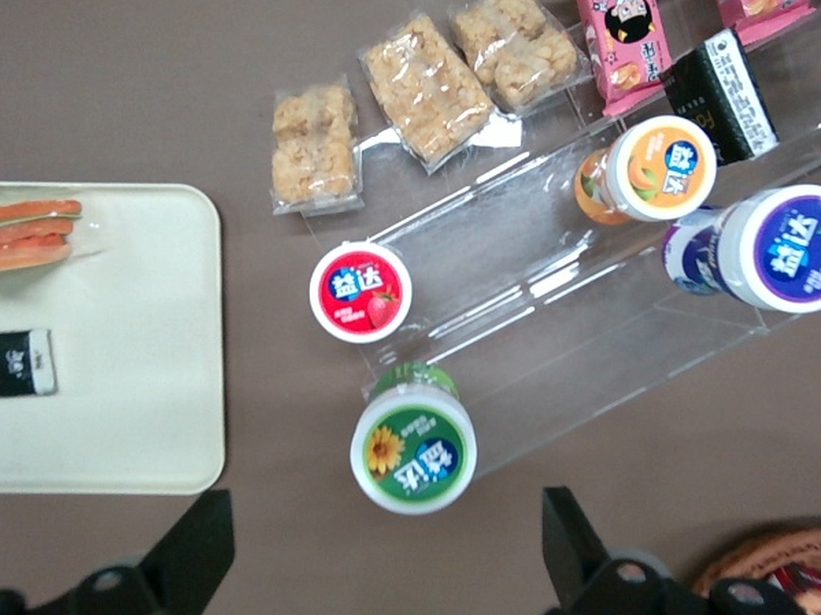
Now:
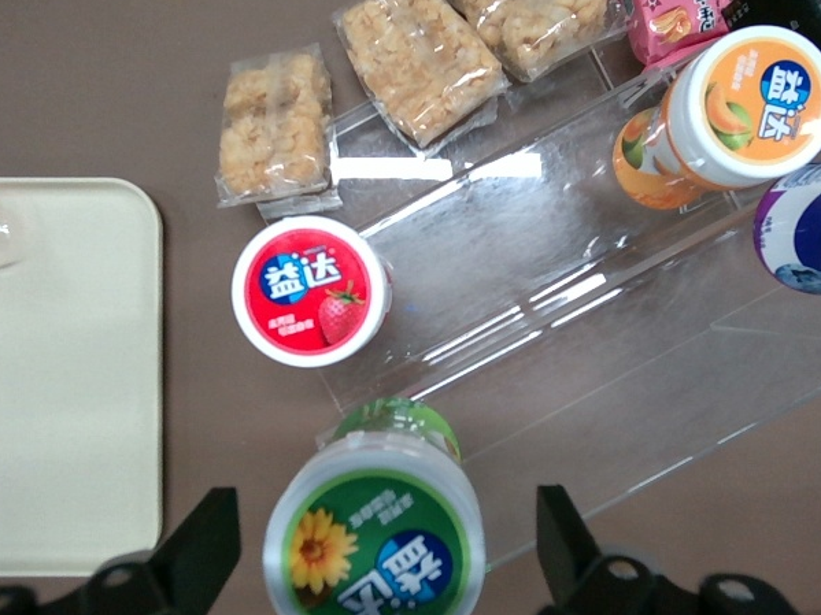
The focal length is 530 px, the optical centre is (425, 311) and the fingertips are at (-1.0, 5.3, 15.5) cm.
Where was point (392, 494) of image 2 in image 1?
[425, 418]
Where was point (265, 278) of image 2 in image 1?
[332, 284]
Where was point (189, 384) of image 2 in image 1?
[243, 348]
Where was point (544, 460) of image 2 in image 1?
[516, 405]
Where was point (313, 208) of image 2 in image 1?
[342, 209]
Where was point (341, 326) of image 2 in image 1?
[383, 316]
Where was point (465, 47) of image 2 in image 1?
[465, 88]
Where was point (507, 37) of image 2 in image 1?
[499, 80]
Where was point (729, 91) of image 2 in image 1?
[644, 160]
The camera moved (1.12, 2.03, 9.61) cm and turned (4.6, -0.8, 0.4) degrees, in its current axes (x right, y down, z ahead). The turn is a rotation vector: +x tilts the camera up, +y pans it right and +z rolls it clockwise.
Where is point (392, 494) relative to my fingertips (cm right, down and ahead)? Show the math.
In image 1: (425, 418)
Lens distortion: small
Without the rotation = (425, 418) rotated by (-4.6, 0.8, -0.4) degrees = (433, 463)
Shift in x = 433 - 392 = 41 px
Pixels from centre = 433 - 425 = 8 px
Depth = (focal length · move right - pixels from centre · move ahead) / shift = (530 · 1.12 - 8 · 9.61) / 41 = (593.6 - 76.88) / 41 = 516.72 / 41 = 12.6 cm
Right of the camera = (x - centre x) · depth / focal length = (392 - 425) · 12.6 / 530 = -0.8 cm
Down from the camera = (y - centre y) · depth / focal length = (494 - 311) · 12.6 / 530 = 4.4 cm
Offset = (right, down, depth) - fingertips = (-0.8, 4.4, 12.6) - (-1.0, 5.3, 15.5) = (0.2, -0.9, -2.9) cm
Would the fingertips close on that exact spot? maybe
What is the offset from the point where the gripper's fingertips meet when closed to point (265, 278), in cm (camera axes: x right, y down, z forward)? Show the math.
In image 1: (332, 284)
Lens distortion: small
Without the rotation = (332, 284) rotated by (-4.6, 0.8, -0.4) degrees = (340, 327)
Shift in x = 340 - 265 = 75 px
Pixels from centre = 340 - 425 = -85 px
Depth = (focal length · move right - pixels from centre · move ahead) / shift = (530 · 1.12 - (-85) · 9.61) / 75 = (593.6 - (-816.85)) / 75 = 1410.45 / 75 = 18.8 cm
Right of the camera = (x - centre x) · depth / focal length = (265 - 425) · 18.8 / 530 = -5.7 cm
Down from the camera = (y - centre y) · depth / focal length = (278 - 311) · 18.8 / 530 = -1.2 cm
Offset = (right, down, depth) - fingertips = (-5.7, -1.2, 18.8) - (-1.0, 5.3, 15.5) = (-4.7, -6.5, 3.3) cm
Would the fingertips close on that exact spot? no
